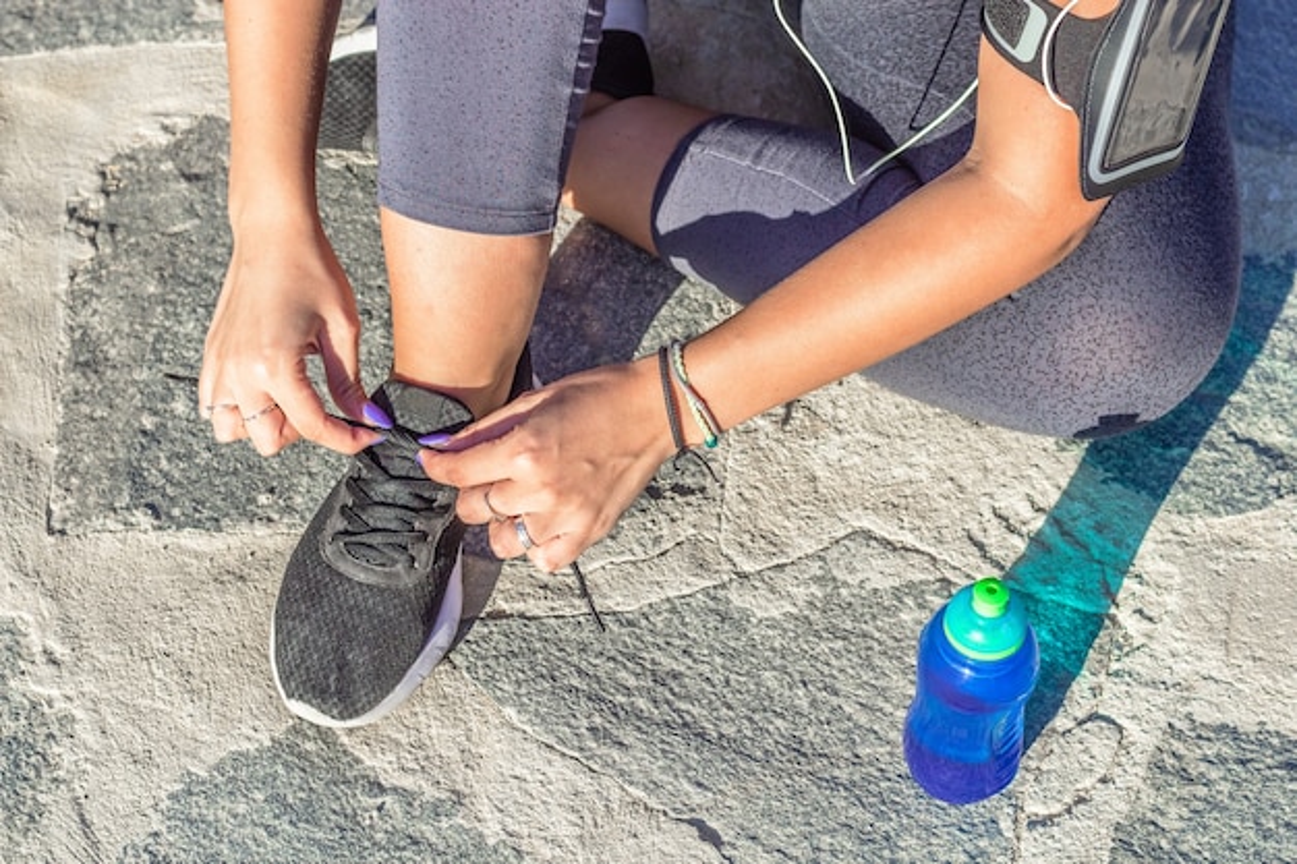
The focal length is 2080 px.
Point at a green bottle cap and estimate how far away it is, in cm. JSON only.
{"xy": [985, 620], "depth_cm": 111.4}
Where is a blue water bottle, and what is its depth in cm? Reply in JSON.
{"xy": [970, 695], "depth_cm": 114.9}
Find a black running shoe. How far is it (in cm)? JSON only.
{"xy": [371, 577], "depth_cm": 126.3}
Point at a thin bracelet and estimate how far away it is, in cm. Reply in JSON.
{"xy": [695, 398], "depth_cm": 115.9}
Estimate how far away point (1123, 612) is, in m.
1.310
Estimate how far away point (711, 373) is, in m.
1.151
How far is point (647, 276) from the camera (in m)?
1.432
